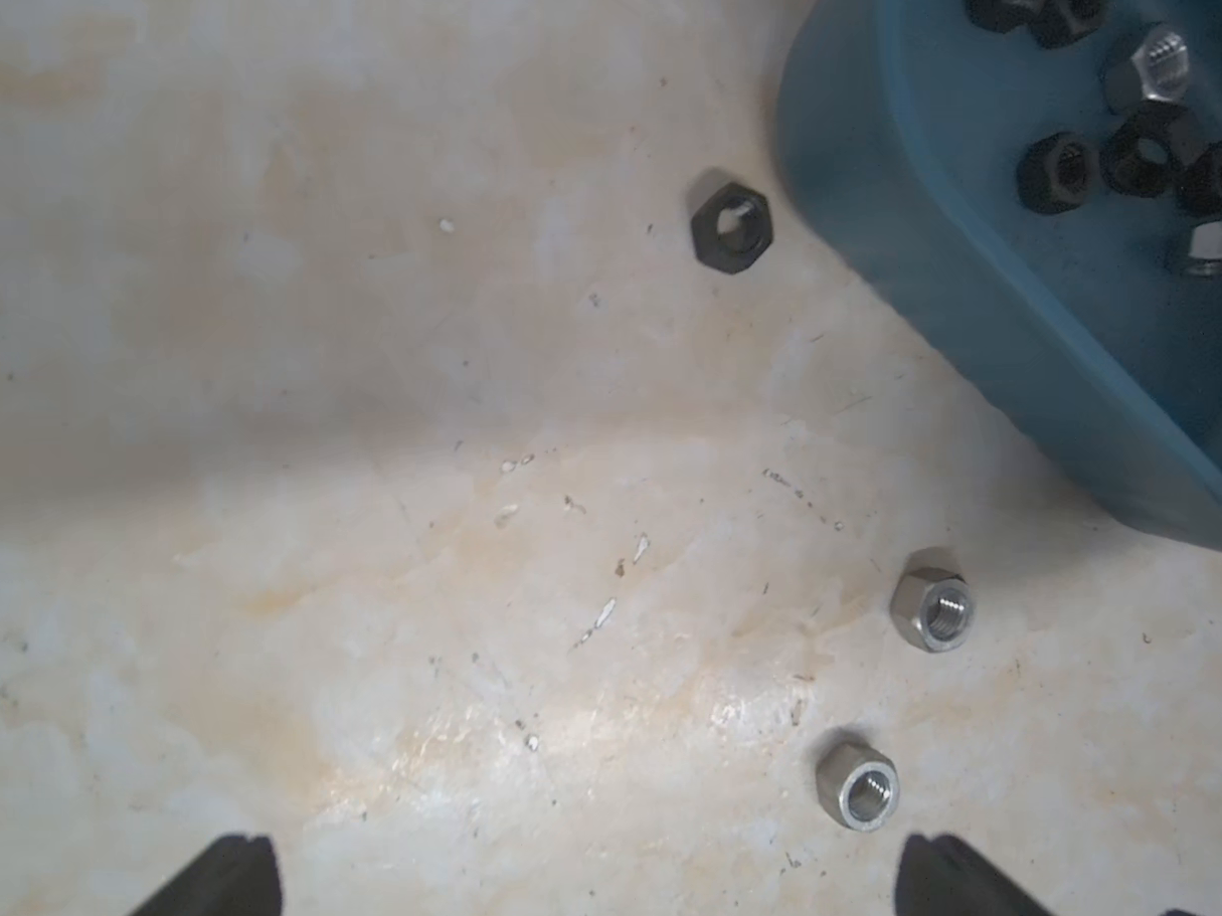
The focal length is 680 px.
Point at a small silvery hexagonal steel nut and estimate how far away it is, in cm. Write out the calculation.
Location: (929, 597)
Edge pixels: (893, 596), (972, 622)
Apparent size = sqrt((972 - 893)^2 + (622 - 596)^2) = 83 px
Physical size ≈ 2.6 cm
Distance = focal length * physical size / apparent size = 680 * 2.6 / 83 = 21.3 cm
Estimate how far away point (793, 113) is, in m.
0.18
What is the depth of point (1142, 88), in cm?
22.2
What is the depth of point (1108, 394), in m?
0.17
